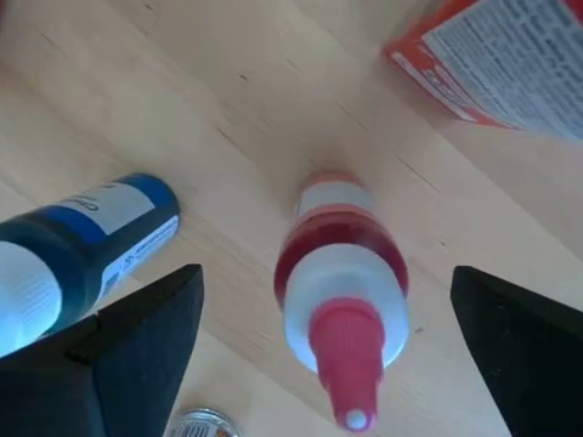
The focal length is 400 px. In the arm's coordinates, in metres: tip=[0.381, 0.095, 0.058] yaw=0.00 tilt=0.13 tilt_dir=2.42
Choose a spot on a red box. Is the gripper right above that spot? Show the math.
Red box: pixel (550, 61)
Where the gripper would land: (332, 282)
Offset right in the picture ≈ 0.032 m
Offset up in the picture ≈ 0.054 m
Picture right, in the arm's axes = (cos(yaw), sin(yaw)) = (cos(0.00), sin(0.00)) = (1.000, 0.000)
Picture up, in the arm's axes = (-sin(yaw), cos(yaw)) = (0.000, 1.000)
Move = offset right × picture right + offset up × picture up = 0.032 × (1.000, 0.000) + 0.054 × (0.000, 1.000) = (0.032, 0.054) m
New position = tip + move = (0.381, 0.095) + (0.032, 0.054) = (0.413, 0.149) m
Length of the move = √(0.032² + 0.054²) = 0.063 m
Lined up (within 0.02 m)? 0.063 ≥ 0.02, so no
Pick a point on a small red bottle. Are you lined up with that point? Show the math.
Small red bottle: pixel (340, 279)
Where the gripper would land: (332, 282)
Offset right in the picture ≈ 0.001 m
Offset up in the picture ≈ 0.013 m
Picture right, in the arm's axes = (cos(yaw), sin(yaw)) = (cos(0.00), sin(0.00)) = (1.000, 0.000)
Picture up, in the arm's axes = (-sin(yaw), cos(yaw)) = (0.000, 1.000)
Move = offset right × picture right + offset up × picture up = 0.001 × (1.000, 0.000) + 0.013 × (0.000, 1.000) = (0.001, 0.013) m
New position = tip + move = (0.381, 0.095) + (0.001, 0.013) = (0.382, 0.108) m
Length of the move = √(0.001² + 0.013²) = 0.013 m
Lined up (within 0.02 m)? 0.013 < 0.02, so yes
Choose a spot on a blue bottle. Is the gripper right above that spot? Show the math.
Blue bottle: pixel (52, 262)
Where the gripper would land: (332, 282)
Offset right in the picture ≈ -0.072 m
Offset up in the picture ≈ 0.009 m
Picture right, in the arm's axes = (cos(yaw), sin(yaw)) = (cos(0.00), sin(0.00)) = (1.000, 0.000)
Picture up, in the arm's axes = (-sin(yaw), cos(yaw)) = (0.000, 1.000)
Move = offset right × picture right + offset up × picture up = -0.072 × (1.000, 0.000) + 0.009 × (0.000, 1.000) = (-0.072, 0.009) m
New position = tip + move = (0.381, 0.095) + (-0.072, 0.009) = (0.309, 0.104) m
Length of the move = √((-0.072)² + 0.009²) = 0.073 m
Lined up (within 0.02 m)? 0.073 ≥ 0.02, so no
